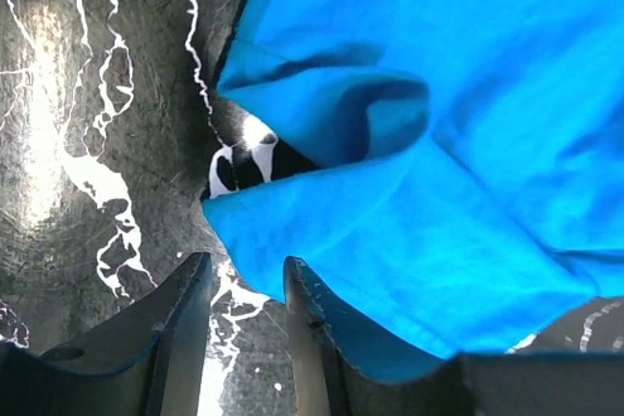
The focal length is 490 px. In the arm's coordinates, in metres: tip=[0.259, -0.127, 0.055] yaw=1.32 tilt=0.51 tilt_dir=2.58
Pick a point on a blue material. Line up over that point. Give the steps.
Blue material: pixel (450, 52)
Where the gripper would land: (232, 228)
Error right in the picture: about 0.078 m
Error up in the picture: about 0.061 m
Picture right, in the arm's axes = (cos(yaw), sin(yaw)) = (cos(1.32), sin(1.32)) = (0.248, 0.969)
Picture up, in the arm's axes = (-sin(yaw), cos(yaw)) = (-0.969, 0.248)
Move = error right * picture right + error up * picture up = 0.078 * (0.248, 0.969) + 0.061 * (-0.969, 0.248) = (-0.040, 0.091) m
Target = tip + move = (0.259, -0.127) + (-0.040, 0.091) = (0.219, -0.036) m
Length of the move = sqrt((-0.040)^2 + 0.091^2) = 0.099 m
Lined up before the move (within 0.02 m)? 0.099 >= 0.02, so no
